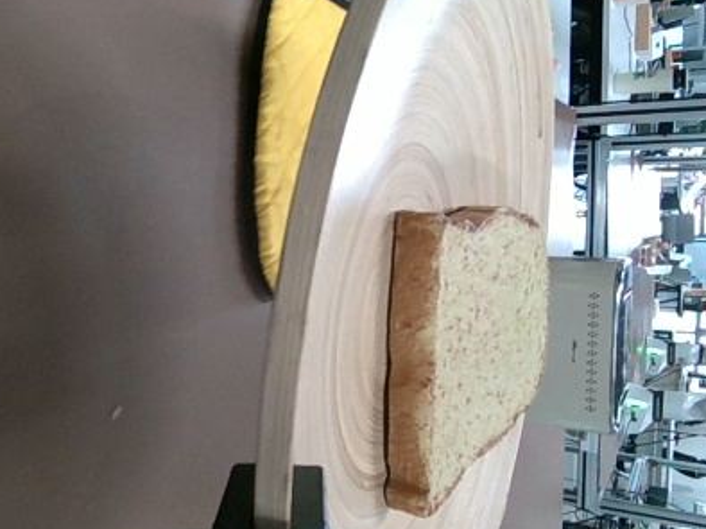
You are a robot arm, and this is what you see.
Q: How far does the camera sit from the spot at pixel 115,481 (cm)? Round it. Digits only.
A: 37
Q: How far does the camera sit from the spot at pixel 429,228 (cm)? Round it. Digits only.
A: 25
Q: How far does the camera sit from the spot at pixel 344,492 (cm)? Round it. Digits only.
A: 22
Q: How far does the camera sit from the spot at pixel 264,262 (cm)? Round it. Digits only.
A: 47
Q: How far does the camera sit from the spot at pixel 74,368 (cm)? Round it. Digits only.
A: 34
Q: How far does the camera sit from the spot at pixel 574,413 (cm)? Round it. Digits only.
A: 99
